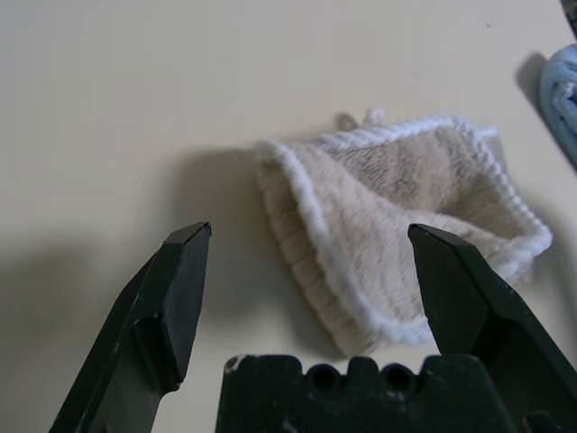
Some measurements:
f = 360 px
point (x=559, y=401) z-depth: 7 centimetres
depth to point (x=509, y=352): 8 centimetres
camera range to point (x=58, y=310): 14 centimetres
line length point (x=72, y=66) to point (x=42, y=194): 6 centimetres
